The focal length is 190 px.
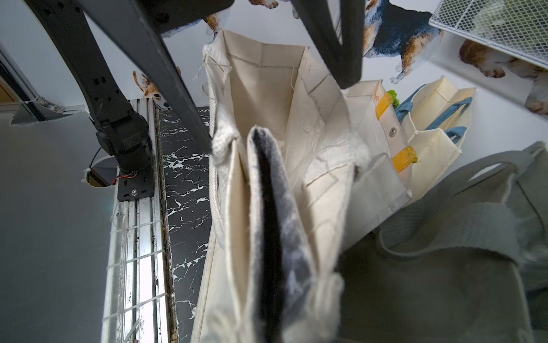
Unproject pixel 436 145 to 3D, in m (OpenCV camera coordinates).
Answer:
(0.267, -0.041, 0.299)

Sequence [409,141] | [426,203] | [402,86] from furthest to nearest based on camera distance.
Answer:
1. [402,86]
2. [409,141]
3. [426,203]

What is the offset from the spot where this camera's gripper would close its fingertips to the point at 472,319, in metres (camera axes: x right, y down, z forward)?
(0.114, 0.027, 0.016)

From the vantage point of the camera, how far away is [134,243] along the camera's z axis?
14.84 inches

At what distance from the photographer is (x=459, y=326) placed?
0.373ft

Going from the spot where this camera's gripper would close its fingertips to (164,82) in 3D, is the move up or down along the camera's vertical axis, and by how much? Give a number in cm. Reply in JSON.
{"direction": "up", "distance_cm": 8.4}

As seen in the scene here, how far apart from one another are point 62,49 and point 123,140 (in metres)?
0.157

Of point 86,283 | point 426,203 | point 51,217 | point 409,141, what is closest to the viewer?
point 426,203

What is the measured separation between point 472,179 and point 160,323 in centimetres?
45.0

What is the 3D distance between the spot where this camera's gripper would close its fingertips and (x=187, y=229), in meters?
0.356

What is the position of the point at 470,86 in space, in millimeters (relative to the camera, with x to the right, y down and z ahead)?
(500, -199, 468)

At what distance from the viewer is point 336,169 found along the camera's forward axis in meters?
0.096

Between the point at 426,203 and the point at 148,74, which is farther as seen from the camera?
the point at 426,203

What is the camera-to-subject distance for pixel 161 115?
2.083 ft

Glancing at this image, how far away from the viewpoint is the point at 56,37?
26.6 cm

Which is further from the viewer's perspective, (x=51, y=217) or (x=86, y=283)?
(x=51, y=217)

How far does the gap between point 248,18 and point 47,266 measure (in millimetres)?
754

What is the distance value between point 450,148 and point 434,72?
0.385 m

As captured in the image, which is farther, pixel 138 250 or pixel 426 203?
pixel 138 250

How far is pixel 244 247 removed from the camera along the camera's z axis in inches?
2.95

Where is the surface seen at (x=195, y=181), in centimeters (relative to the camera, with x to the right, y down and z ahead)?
(-17.8, 1.8, 48.3)

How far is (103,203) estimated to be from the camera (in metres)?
0.418

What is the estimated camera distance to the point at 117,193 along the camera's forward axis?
433 mm

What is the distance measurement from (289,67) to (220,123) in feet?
0.500

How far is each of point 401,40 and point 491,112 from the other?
0.994ft

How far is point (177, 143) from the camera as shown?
0.560 m

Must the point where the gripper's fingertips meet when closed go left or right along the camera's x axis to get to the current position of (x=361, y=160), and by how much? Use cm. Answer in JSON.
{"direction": "right", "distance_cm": 4.2}
